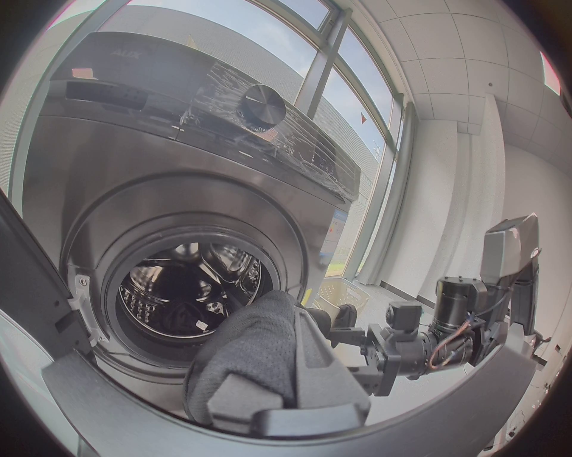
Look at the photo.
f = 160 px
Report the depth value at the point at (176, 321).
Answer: Somewhere near 12.4 in.
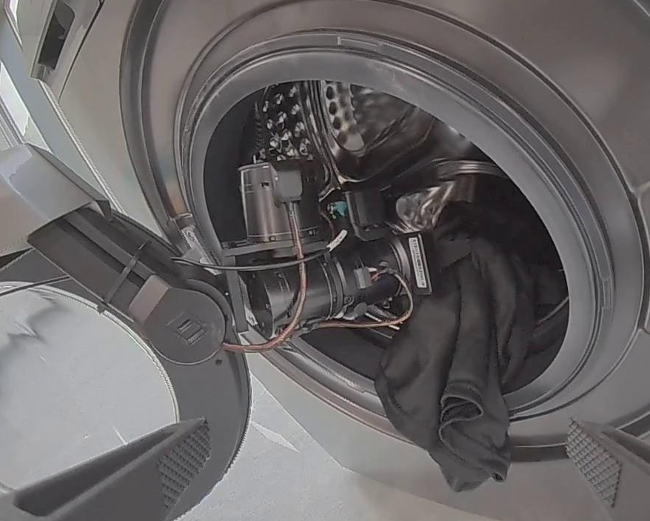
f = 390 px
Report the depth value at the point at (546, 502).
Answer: Somewhere near 13.5 in.
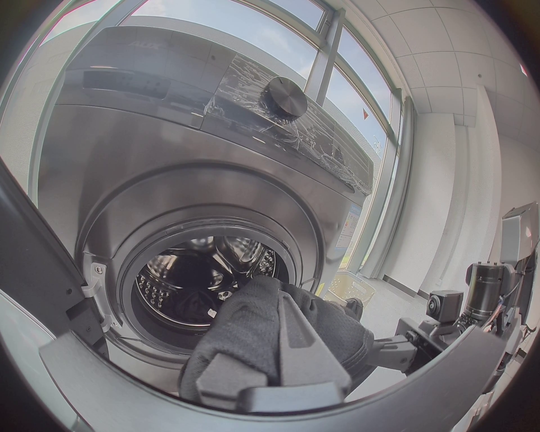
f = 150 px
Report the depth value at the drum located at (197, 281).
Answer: Somewhere near 19.1 in.
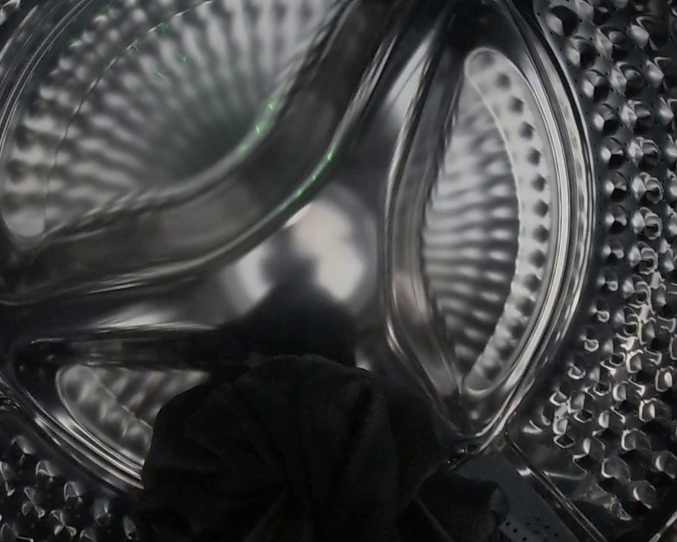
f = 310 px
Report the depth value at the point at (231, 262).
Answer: Somewhere near 6.5 in.
